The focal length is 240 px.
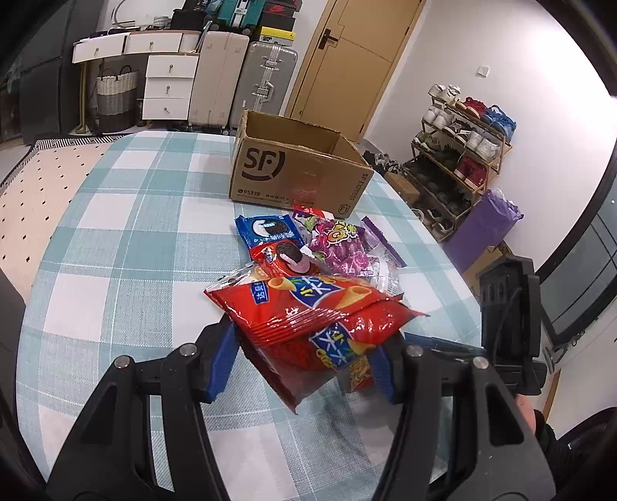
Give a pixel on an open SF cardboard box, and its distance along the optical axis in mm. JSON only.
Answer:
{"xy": [297, 166], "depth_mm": 321}

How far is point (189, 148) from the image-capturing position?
0.431m

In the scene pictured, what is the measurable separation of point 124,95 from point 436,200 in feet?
7.716

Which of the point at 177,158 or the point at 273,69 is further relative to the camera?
the point at 273,69

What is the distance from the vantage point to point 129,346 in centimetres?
15.7

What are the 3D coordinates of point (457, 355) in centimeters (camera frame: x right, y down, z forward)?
(11.1, 8.1, 12.8)

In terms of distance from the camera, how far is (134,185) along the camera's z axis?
0.301 meters

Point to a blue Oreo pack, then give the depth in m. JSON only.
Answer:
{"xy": [268, 229], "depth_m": 0.289}

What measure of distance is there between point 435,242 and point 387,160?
175.4 cm

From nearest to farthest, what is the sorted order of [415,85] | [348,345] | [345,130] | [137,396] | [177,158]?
[137,396] → [348,345] → [177,158] → [415,85] → [345,130]

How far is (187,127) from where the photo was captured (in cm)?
143.2

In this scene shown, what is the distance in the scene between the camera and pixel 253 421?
15.4 centimetres

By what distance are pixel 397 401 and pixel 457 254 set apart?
1.618m

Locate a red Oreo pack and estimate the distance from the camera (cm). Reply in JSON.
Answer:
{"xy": [284, 258], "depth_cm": 26.0}

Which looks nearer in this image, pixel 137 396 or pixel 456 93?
pixel 137 396

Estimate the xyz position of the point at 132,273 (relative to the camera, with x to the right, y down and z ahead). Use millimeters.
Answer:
(-183, 33, 209)

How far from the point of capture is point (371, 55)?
1.778m

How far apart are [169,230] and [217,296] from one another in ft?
0.683

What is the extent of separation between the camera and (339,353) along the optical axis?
0.088 meters

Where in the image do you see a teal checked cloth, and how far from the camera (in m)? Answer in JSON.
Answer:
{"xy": [135, 239], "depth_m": 0.239}

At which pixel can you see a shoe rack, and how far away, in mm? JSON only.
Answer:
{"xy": [459, 154], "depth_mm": 1368}

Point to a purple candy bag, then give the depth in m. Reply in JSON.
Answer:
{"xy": [339, 247], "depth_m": 0.252}

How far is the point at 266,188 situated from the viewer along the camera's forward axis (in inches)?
13.35
